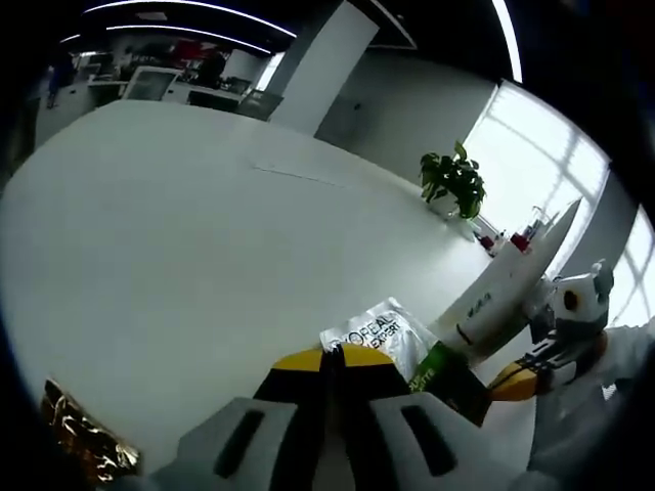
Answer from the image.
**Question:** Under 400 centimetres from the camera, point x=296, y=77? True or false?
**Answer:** True

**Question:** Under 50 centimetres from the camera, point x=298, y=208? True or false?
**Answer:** True

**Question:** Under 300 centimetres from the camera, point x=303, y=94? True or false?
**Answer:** True

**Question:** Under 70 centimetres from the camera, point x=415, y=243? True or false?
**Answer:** True

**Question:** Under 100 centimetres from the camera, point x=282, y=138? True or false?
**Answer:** True

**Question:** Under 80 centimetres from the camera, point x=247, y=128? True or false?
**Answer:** True

